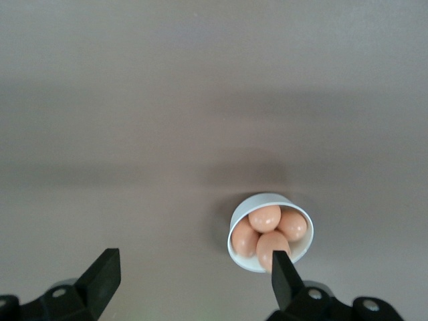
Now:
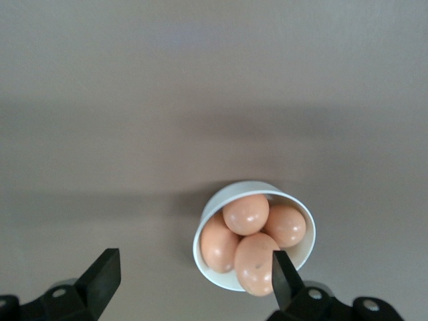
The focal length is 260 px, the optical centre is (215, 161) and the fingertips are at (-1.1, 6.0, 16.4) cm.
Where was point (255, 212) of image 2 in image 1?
[271, 217]
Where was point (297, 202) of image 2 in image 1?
[301, 211]
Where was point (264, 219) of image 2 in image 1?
[277, 222]
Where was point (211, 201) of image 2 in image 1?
[240, 208]
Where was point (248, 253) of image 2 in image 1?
[266, 244]
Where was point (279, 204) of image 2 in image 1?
[288, 211]
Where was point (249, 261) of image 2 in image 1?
[266, 249]
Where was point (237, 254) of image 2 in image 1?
[258, 245]
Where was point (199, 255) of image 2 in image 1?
[231, 245]
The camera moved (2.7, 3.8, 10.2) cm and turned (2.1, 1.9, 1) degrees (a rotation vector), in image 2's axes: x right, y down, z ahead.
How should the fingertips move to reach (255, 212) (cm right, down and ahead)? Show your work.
Same point in image 1: (271, 217)
Lens distortion: small
Corrected for the turn = (271, 217) rotated by (-2.1, -1.9, -1) degrees = (264, 226)
Parallax in y = 226 − 212 = 14 px
Pixels from centre = 226 − 161 = 65 px
Depth = (focal length × move down − pixels from centre × move ahead) ÷ parallax = (260 × 3.8 − 65 × 10.2) ÷ 14 = (988 − 663) ÷ 14 = 325 ÷ 14 = 23.2 cm
Right of the camera = (x − centre x) × depth ÷ focal length = (255 − 215) × 23.2 ÷ 260 = 3.6 cm
Down from the camera = (y − centre y) × depth ÷ focal length = (212 − 161) × 23.2 ÷ 260 = 4.6 cm
Offset = (right, down, depth) − fingertips = (3.6, 4.6, 23.2) − (-1.1, 6.0, 16.4) = (4.7, -1.4, 6.8) cm
If I closed now, would that point be between the fingertips? no
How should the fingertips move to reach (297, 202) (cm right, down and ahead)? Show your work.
Same point in image 1: (301, 211)
Lens distortion: small
Corrected for the turn = (301, 211) rotated by (-2.1, -1.9, -1) degrees = (293, 219)
Parallax in y = 219 − 202 = 17 px
Pixels from centre = 219 − 161 = 58 px
Depth = (focal length × move down − pixels from centre × move ahead) ÷ parallax = (260 × 3.8 − 58 × 10.2) ÷ 17 = (988 − 591.6) ÷ 17 = 396.4 ÷ 17 = 23.3 cm
Right of the camera = (x − centre x) × depth ÷ focal length = (297 − 215) × 23.3 ÷ 260 = 7.3 cm
Down from the camera = (y − centre y) × depth ÷ focal length = (202 − 161) × 23.3 ÷ 260 = 3.7 cm
Offset = (right, down, depth) − fingertips = (7.3, 3.7, 23.3) − (-1.1, 6.0, 16.4) = (8.4, -2.3, 6.9) cm
If I closed now, would that point be between the fingertips? no
